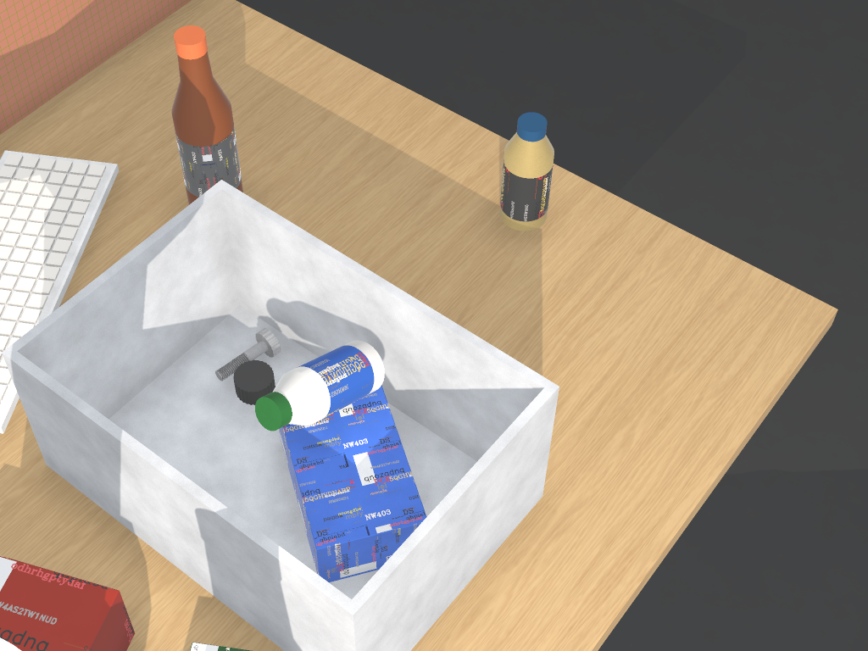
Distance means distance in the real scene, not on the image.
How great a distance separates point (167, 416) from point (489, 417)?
31.7 cm

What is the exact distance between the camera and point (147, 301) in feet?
3.900

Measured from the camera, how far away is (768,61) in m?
2.738

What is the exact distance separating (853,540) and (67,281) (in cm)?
129.1

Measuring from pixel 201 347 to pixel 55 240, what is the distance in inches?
8.36

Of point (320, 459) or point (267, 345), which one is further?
point (267, 345)

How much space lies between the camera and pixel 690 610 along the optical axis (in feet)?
6.353

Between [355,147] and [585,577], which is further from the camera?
[355,147]

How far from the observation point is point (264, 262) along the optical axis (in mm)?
1231

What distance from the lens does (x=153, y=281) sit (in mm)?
1181

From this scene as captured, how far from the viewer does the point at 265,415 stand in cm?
107.6

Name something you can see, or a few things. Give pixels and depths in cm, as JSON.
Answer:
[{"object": "cap", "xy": [253, 381], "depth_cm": 123.8}]

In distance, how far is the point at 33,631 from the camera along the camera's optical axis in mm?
1014

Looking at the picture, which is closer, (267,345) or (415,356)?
(415,356)

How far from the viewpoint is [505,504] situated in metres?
1.105

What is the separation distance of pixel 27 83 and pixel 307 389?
2.052 ft

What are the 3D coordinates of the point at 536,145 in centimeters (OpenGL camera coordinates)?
(10.4, 18.3, -131.8)

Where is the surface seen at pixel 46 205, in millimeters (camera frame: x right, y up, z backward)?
(-415, 128, -1389)
